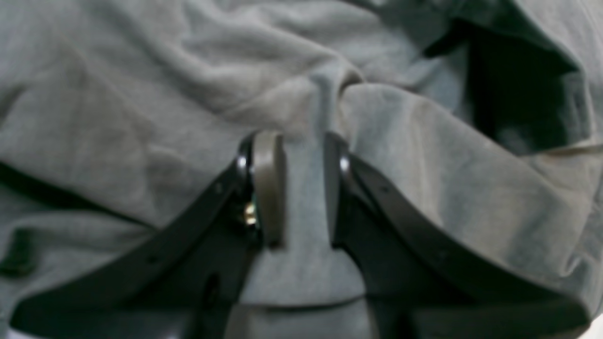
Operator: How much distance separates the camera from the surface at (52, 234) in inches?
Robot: 3.6
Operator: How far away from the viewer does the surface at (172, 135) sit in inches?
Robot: 4.0
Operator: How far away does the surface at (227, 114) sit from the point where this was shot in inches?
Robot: 4.1
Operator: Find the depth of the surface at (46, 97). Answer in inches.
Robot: 3.5
